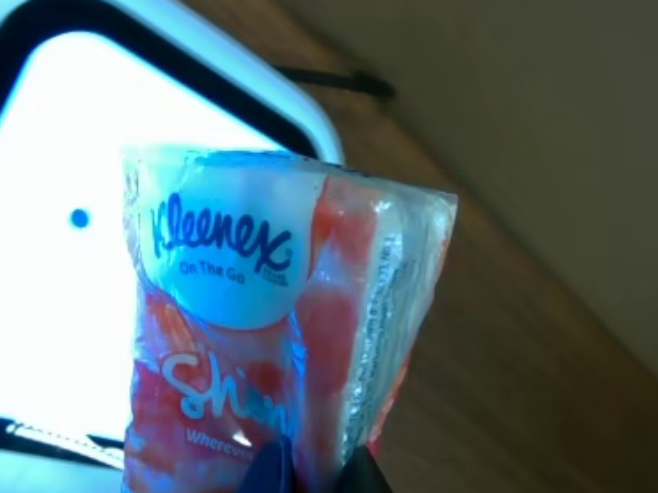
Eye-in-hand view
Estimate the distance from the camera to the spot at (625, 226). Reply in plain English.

28.9 centimeters.

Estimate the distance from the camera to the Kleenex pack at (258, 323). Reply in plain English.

8.5 centimeters.

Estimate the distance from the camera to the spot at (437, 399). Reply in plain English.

29.7 centimeters.

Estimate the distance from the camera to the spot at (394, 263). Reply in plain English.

8.1 centimeters.

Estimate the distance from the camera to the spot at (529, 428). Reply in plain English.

35.2 centimeters.

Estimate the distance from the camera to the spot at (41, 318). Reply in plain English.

11.0 centimeters.

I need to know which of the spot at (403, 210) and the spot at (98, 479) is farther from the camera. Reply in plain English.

The spot at (98, 479), by depth.

